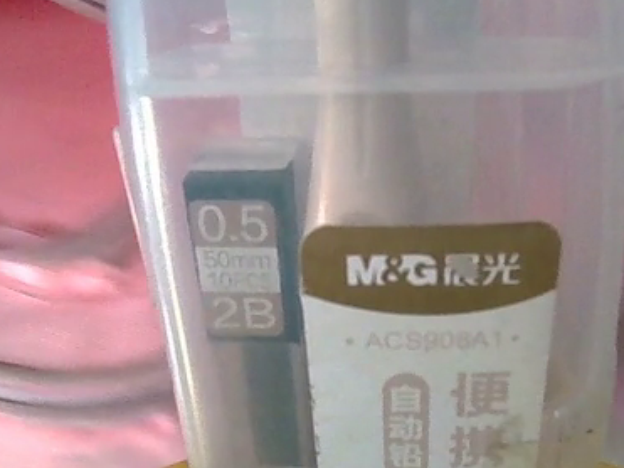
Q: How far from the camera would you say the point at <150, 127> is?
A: Approximately 2.5 inches
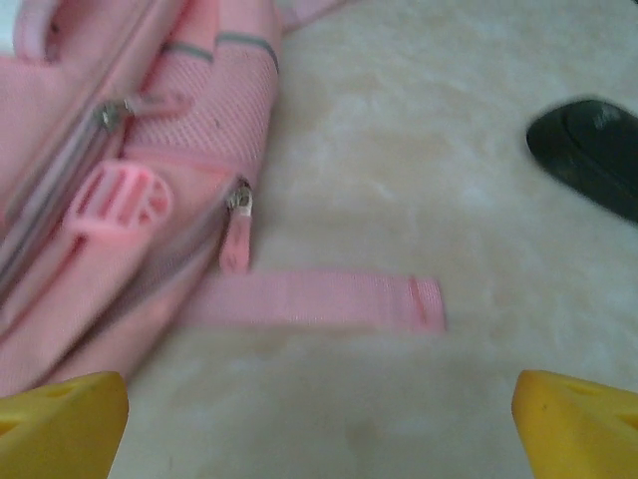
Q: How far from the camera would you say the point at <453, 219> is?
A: Approximately 8.1 inches
